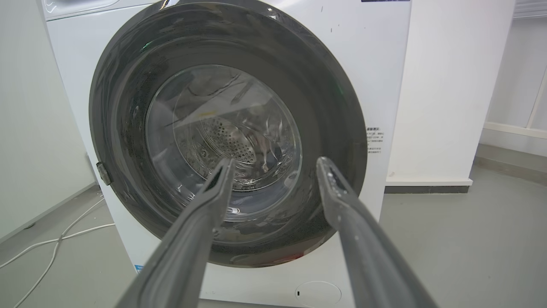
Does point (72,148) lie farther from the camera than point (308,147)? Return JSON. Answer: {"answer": true}
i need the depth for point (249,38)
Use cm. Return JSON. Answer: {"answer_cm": 29.2}
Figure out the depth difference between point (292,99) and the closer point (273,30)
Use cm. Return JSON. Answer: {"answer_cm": 4.4}
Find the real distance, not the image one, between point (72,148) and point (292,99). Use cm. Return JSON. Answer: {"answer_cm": 132.1}
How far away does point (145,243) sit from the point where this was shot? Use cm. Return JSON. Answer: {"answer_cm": 54.5}
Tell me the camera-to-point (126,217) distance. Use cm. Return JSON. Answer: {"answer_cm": 51.0}
